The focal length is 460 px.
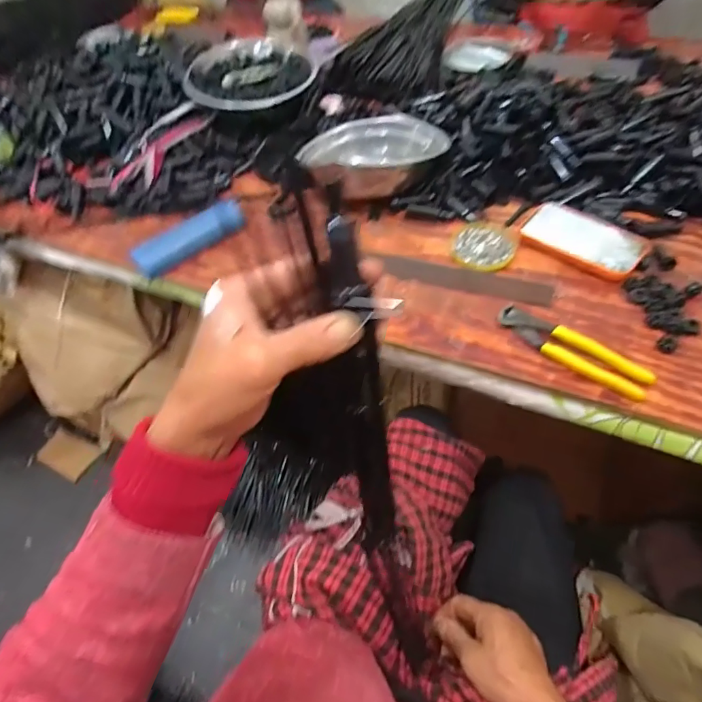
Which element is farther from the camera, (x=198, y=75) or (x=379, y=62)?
(x=379, y=62)

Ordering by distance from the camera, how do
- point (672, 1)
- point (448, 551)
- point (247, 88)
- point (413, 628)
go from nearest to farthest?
point (413, 628) → point (448, 551) → point (247, 88) → point (672, 1)

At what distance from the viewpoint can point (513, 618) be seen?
17.61 inches

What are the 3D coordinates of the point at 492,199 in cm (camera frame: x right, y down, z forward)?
(20.5, -22.0, 66.2)

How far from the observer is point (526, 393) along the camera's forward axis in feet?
1.70

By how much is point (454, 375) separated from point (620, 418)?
17.8 cm

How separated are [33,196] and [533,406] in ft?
2.77

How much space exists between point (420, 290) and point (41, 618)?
482 millimetres

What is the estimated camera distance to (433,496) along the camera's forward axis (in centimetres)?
57.0

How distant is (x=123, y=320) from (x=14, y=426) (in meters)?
0.84

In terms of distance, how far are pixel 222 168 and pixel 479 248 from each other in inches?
17.48

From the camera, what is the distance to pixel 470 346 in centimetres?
52.4

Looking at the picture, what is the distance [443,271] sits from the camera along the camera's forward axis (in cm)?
60.1

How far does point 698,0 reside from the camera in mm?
1497

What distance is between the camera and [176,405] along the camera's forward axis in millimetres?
262

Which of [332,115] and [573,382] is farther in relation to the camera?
[332,115]

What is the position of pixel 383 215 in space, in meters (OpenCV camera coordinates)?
(0.048, -0.201, 0.678)

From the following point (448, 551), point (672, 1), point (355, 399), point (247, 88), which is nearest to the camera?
point (448, 551)

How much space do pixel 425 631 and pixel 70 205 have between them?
31.33 inches

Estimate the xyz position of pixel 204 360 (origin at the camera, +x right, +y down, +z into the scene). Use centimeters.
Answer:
(-8.0, 0.5, 25.0)

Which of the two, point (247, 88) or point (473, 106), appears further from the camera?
point (247, 88)

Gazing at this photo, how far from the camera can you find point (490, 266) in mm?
595

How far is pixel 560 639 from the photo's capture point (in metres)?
0.51
